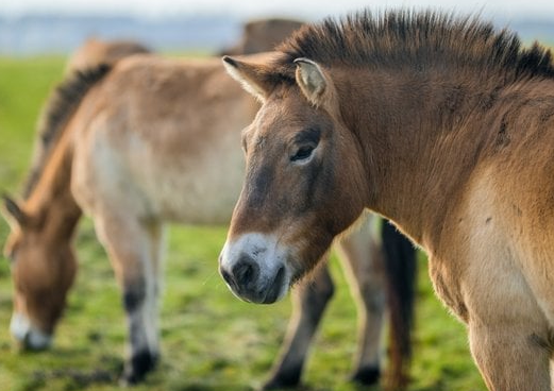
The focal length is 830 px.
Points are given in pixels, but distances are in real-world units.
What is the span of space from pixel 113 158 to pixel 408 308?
333 centimetres

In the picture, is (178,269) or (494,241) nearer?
(494,241)

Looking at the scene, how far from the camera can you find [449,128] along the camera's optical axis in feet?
14.3

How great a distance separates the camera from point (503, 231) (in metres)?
3.86

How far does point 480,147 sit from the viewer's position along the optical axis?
419cm

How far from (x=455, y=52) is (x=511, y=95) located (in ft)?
1.35

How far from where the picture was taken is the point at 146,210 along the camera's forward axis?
8298 millimetres

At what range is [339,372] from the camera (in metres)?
7.94

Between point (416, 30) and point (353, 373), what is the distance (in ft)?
12.9

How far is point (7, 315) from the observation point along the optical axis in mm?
10216

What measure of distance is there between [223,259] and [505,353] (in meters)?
1.41

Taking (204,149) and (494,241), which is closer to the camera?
(494,241)

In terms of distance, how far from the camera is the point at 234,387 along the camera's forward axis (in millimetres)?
7523

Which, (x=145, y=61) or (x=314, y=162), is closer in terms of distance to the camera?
(x=314, y=162)

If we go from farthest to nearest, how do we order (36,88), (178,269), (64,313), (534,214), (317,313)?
(36,88) > (178,269) > (64,313) > (317,313) > (534,214)

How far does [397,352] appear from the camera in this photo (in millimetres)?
6826

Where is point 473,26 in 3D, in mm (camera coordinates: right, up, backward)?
(1062, 916, -4474)

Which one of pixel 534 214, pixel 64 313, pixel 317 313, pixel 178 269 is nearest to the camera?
pixel 534 214

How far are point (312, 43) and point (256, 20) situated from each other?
184 inches

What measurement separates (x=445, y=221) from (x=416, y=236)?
0.34 meters

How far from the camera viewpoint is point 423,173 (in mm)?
4391

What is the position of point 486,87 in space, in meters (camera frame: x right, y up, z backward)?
(1.10, 0.57, -4.34)

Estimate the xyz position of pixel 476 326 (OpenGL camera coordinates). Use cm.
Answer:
(95, -63, -394)
